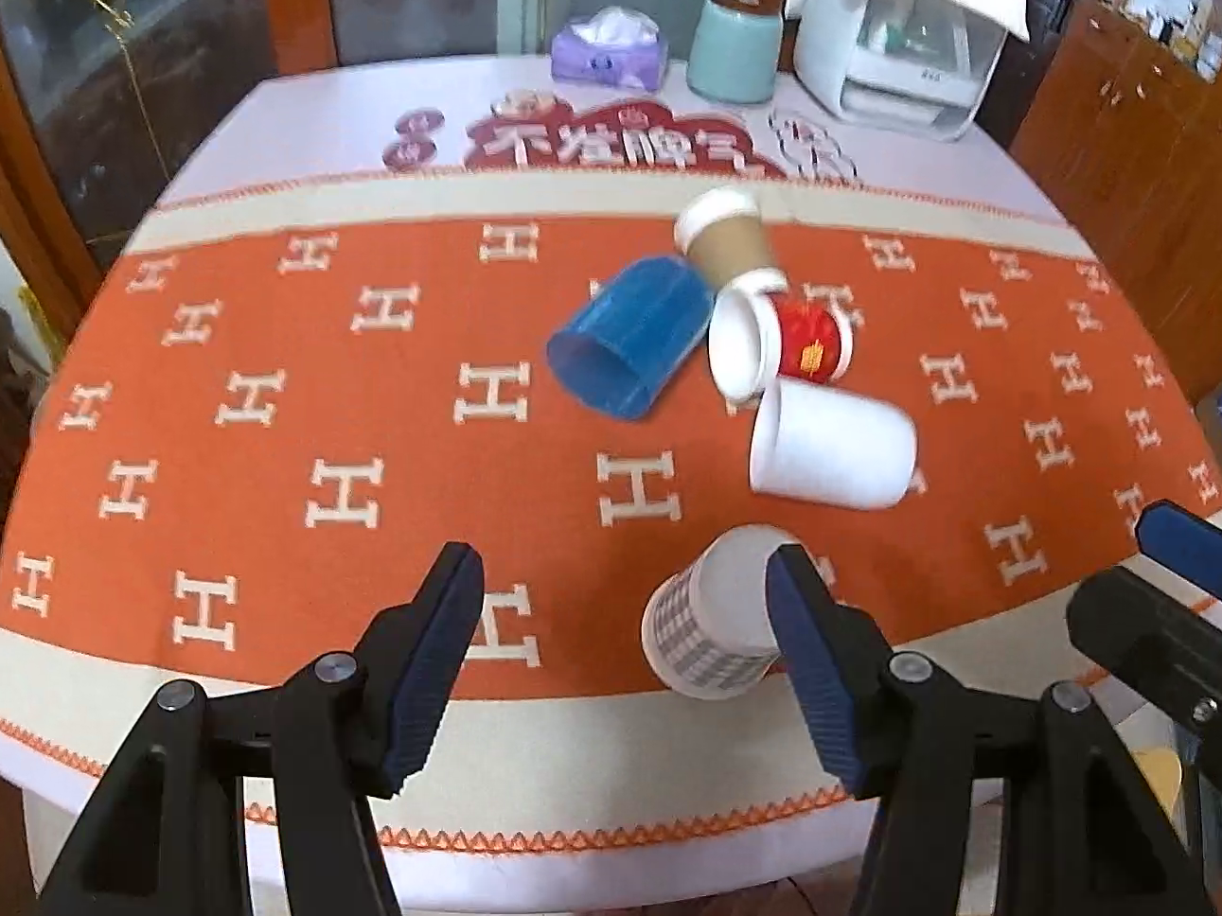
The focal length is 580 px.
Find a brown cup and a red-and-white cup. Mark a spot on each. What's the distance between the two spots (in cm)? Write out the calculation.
Brown cup: pixel (723, 238), depth ≈ 40.6 cm
Red-and-white cup: pixel (765, 337), depth ≈ 34.1 cm
Gap in the image plane ≈ 7.9 cm
Depth gap = 40.6 - 34.1 = 6.5 cm
Total distance = √(gap in the image plane² + depth gap²) = √(7.9² + 6.5²) = 10.2 cm
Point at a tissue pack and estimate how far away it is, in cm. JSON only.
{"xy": [618, 46], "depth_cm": 63.8}
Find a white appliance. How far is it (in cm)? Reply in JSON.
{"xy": [902, 8], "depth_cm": 56.5}
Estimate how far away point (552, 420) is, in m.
0.369
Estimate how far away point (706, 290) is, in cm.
39.1
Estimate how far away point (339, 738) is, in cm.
6.3
